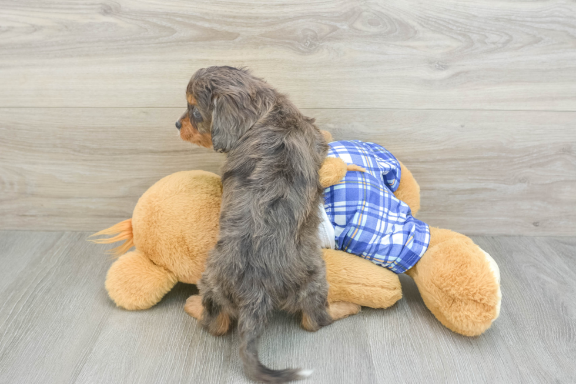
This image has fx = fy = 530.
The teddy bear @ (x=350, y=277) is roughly 16 centimeters across.
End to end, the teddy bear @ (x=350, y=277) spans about 46 centimeters.
